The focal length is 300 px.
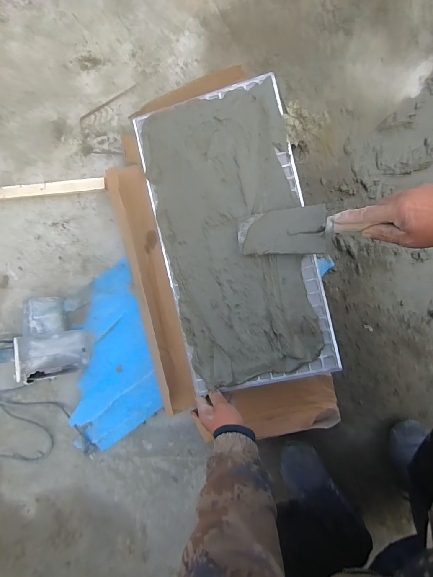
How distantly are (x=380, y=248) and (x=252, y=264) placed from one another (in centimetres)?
33.9

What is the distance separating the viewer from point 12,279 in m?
0.822

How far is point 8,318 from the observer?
0.826m

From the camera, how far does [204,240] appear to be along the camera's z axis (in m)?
0.603

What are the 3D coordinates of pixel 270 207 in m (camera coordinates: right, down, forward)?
(0.105, -0.159, 0.579)

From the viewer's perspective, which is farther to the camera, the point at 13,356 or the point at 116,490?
the point at 116,490

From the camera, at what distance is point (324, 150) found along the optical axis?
0.709 metres

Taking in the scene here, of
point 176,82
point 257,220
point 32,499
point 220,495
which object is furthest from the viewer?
point 32,499

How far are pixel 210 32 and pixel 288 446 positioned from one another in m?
1.037

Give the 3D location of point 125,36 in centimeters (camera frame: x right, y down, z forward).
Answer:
(-23.7, -65.6, 76.9)

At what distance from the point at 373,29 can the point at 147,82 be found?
554mm

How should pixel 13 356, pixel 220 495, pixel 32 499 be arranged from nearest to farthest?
pixel 220 495 → pixel 13 356 → pixel 32 499

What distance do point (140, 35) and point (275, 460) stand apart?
113.1cm

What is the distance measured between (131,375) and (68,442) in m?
0.278

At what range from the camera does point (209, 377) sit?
24.10 inches

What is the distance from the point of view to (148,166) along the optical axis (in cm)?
61.4

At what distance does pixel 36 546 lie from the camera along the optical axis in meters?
0.831

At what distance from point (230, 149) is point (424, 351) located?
2.061 ft

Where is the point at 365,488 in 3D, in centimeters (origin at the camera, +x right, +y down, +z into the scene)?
(34.4, 46.2, 68.1)

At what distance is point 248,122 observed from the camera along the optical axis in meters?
0.583

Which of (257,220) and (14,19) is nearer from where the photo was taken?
(257,220)

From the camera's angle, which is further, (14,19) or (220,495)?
(14,19)

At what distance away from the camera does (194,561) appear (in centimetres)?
38.8
